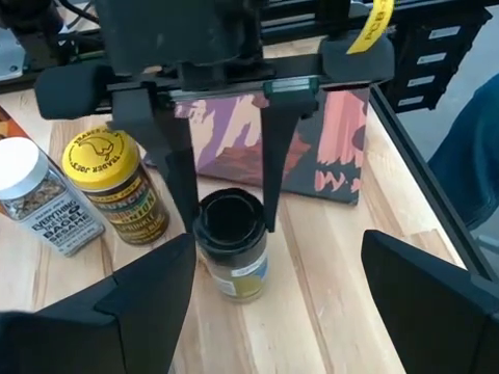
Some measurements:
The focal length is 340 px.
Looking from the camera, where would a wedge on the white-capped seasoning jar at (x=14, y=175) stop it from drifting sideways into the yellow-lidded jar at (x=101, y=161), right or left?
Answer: Right.
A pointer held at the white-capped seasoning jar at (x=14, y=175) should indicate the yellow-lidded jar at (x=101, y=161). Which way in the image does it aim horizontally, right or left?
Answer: Right.
